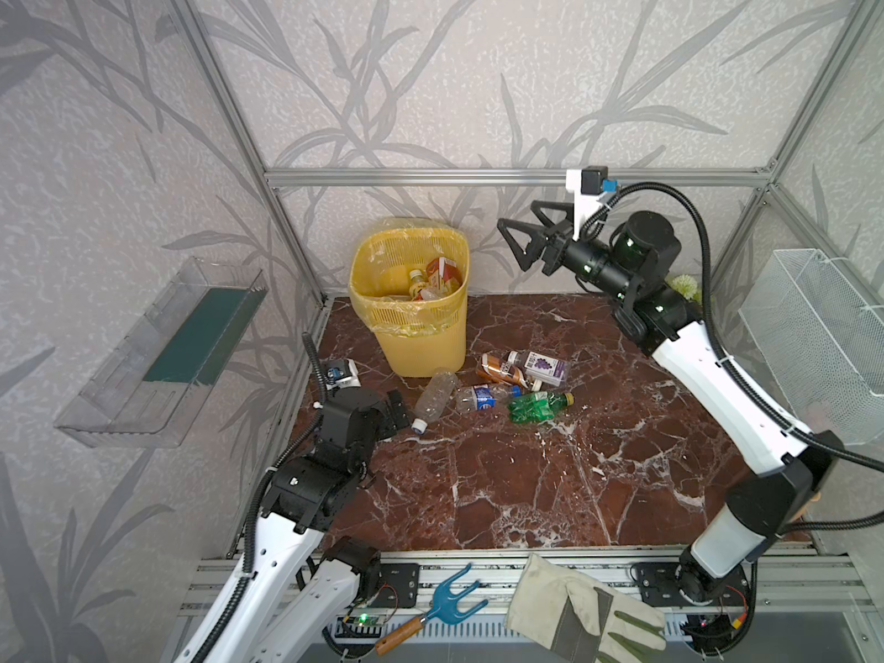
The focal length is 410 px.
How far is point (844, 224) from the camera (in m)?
0.79
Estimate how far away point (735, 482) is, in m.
0.88
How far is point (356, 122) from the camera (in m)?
0.88
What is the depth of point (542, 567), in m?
0.77
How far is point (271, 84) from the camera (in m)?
0.82
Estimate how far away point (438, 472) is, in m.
0.89
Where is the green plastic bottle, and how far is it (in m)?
(536, 407), 0.964 m
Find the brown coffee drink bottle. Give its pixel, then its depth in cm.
(494, 369), 99.9 cm
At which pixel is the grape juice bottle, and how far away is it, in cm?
(553, 372), 101.4 cm
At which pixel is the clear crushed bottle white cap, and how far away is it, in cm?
(436, 399), 95.1 cm
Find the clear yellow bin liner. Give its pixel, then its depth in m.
(412, 273), 1.014 m
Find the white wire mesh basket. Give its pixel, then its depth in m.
(850, 379), 0.633 m
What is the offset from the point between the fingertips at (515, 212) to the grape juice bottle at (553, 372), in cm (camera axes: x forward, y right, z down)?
40.9, 11.3, 27.7
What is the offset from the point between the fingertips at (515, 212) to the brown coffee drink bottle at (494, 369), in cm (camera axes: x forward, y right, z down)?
39.4, -3.4, 27.0
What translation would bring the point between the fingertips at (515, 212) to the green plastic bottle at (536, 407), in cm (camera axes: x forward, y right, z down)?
35.9, 6.7, 35.6
